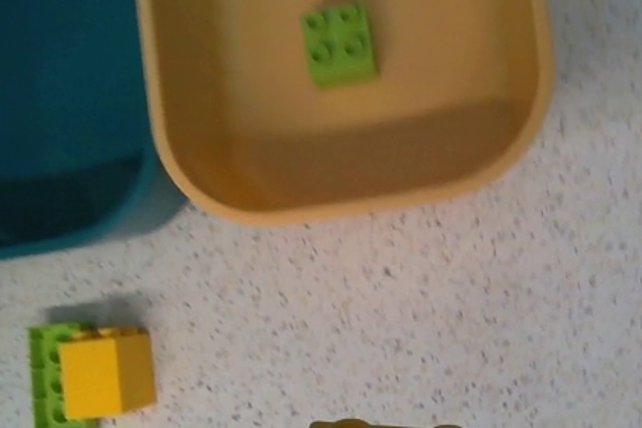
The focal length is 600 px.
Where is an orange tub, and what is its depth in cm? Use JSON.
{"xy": [537, 51], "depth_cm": 22.4}
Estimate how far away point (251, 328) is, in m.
0.312
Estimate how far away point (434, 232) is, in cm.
29.6
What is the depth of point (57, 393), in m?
0.317
